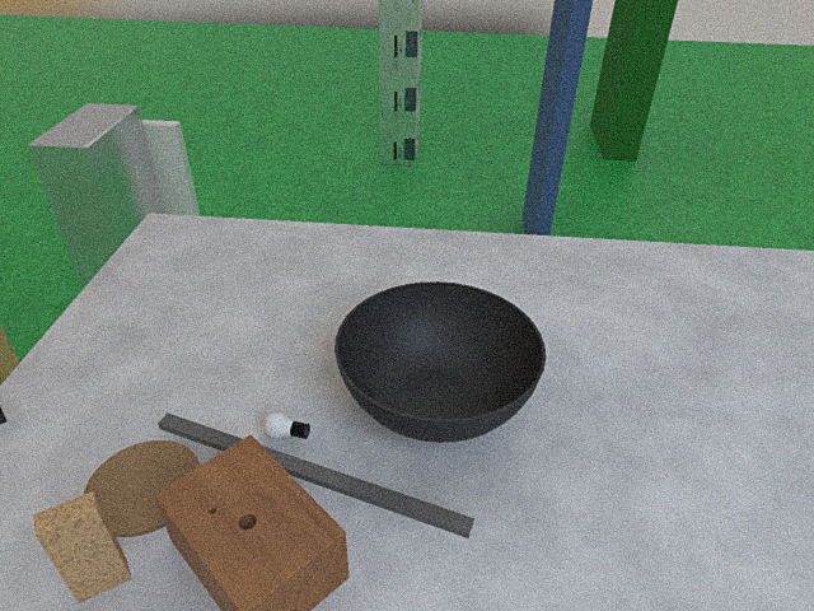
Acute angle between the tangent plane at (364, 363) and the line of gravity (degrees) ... 37 degrees
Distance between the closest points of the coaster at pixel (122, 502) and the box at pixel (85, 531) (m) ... 0.02 m
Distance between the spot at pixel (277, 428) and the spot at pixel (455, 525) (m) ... 0.17 m
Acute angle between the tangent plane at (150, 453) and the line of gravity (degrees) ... 90 degrees
